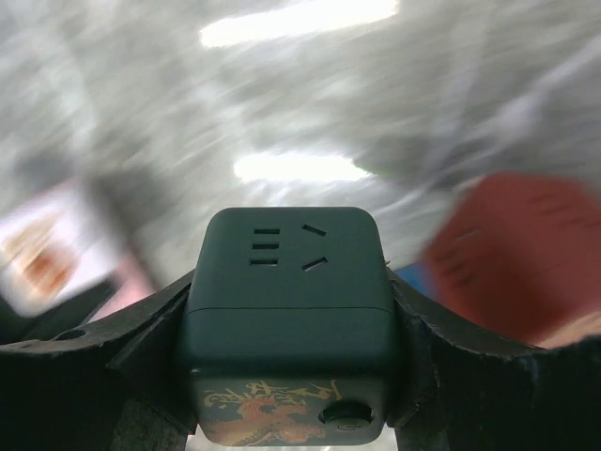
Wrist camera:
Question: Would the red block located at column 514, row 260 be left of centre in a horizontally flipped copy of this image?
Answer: Yes.

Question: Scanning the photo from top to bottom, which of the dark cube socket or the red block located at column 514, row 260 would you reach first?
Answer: The red block.

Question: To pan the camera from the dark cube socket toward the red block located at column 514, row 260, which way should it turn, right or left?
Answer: Right.

